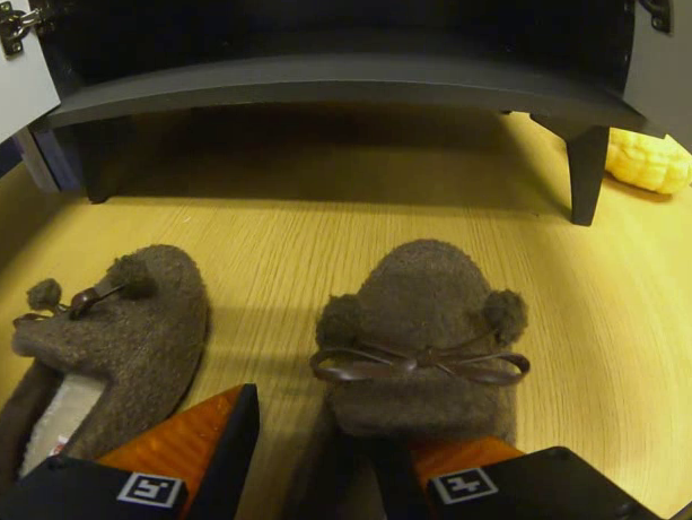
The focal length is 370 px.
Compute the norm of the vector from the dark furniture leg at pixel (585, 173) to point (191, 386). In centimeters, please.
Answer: approximately 32.7 cm
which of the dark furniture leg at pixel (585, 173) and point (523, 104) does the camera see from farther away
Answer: the dark furniture leg at pixel (585, 173)
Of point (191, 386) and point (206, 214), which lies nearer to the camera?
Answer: point (191, 386)
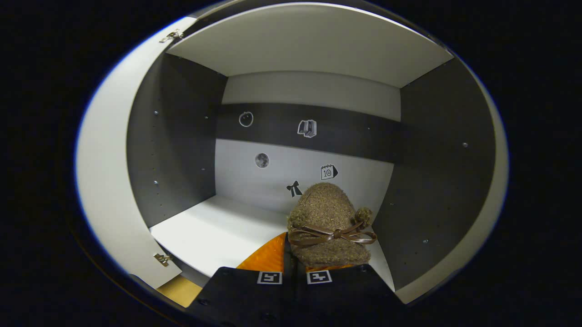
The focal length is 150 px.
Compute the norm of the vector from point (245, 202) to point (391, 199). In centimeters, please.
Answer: approximately 39.6 cm
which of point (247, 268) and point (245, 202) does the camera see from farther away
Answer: point (245, 202)
